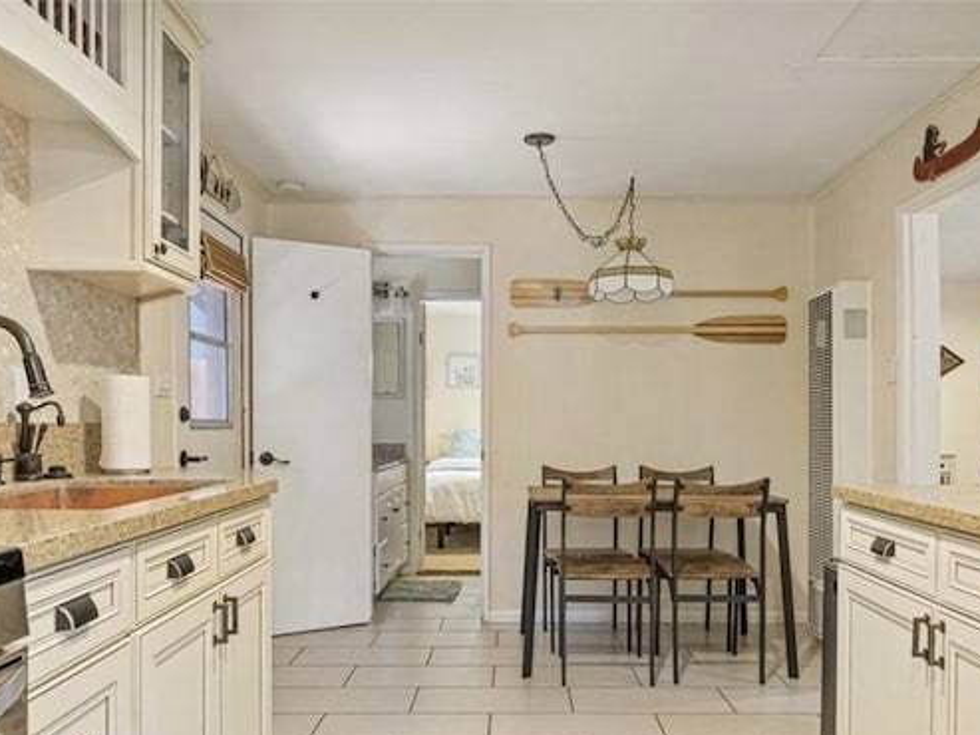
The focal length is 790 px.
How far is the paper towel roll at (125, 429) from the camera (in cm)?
244.7
